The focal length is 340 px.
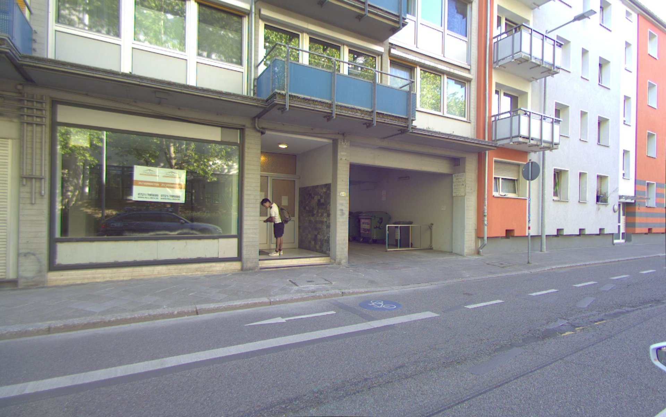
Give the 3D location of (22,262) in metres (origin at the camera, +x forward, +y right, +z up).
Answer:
(6.16, -5.65, -0.89)

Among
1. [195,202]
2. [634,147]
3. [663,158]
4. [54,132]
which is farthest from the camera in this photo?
[663,158]

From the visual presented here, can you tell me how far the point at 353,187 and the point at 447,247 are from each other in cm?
697

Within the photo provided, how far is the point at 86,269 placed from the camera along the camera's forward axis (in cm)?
668

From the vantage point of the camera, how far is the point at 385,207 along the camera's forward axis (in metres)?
16.0

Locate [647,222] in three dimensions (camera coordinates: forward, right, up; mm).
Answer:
(19780, 18043, -634)

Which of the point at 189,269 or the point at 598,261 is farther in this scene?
the point at 598,261

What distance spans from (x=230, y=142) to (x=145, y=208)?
14106mm

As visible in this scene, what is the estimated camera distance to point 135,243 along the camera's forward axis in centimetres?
713

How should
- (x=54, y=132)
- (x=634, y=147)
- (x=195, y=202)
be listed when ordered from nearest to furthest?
(x=54, y=132) → (x=195, y=202) → (x=634, y=147)

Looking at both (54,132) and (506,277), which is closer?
(54,132)

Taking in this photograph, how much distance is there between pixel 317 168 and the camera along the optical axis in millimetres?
10229

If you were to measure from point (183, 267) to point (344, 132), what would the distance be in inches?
208

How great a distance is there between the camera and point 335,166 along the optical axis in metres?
9.46

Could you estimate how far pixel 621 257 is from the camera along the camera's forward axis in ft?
41.8

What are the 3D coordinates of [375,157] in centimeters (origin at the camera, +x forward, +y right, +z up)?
(1080, 128, 162)

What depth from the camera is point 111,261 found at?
6913 millimetres

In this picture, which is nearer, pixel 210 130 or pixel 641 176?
pixel 210 130

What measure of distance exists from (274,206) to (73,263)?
14.7 feet

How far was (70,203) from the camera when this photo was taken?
10.7 m

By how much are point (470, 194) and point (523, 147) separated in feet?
10.8

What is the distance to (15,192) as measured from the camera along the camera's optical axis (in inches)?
240

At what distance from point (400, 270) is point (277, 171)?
5099 millimetres
